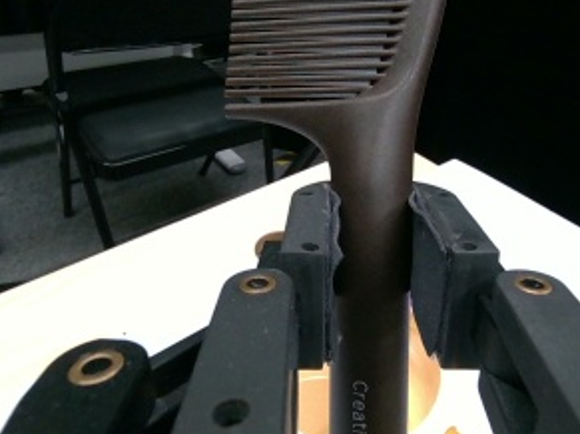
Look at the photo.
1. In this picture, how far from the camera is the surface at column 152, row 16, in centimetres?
That's 74.6 cm.
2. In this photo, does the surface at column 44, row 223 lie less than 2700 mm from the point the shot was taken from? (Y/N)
Y
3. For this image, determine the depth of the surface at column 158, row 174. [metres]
Close to 1.475 m.
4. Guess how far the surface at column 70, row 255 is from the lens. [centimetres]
119.0 cm or so.
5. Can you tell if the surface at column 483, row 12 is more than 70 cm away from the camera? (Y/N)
Y
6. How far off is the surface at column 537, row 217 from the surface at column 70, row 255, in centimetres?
About 112.9 cm, straight-line.
